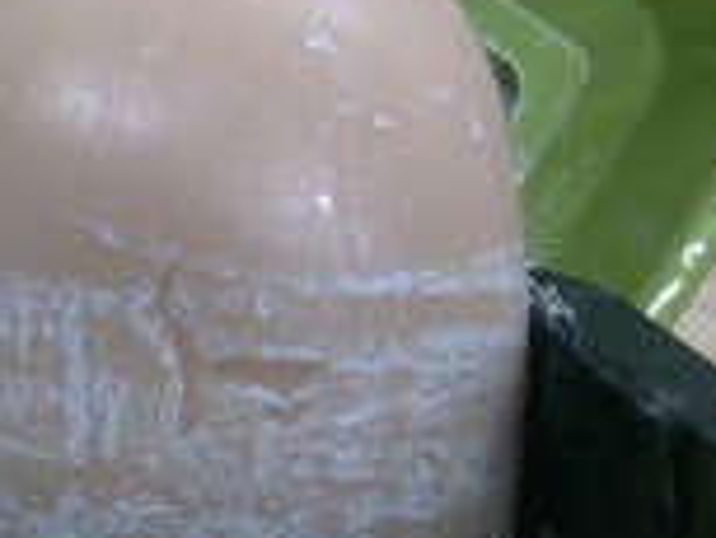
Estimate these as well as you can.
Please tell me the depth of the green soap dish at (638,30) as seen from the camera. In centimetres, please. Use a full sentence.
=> The estimated depth of the green soap dish at (638,30) from the camera is 15.7 cm.
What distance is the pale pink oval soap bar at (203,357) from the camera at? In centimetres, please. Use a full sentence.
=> The camera sees the pale pink oval soap bar at (203,357) at a depth of 6.7 cm.
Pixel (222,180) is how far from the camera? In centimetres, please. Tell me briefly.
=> Pixel (222,180) is at a depth of 6.6 cm.
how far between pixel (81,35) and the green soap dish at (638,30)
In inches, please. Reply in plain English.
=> Straight-line distance, pixel (81,35) to the green soap dish at (638,30): 4.3 in.
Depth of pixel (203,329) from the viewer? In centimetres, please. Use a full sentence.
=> Seen from the camera, pixel (203,329) lies at a depth of 6.7 cm.
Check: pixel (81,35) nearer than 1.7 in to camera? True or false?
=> False.
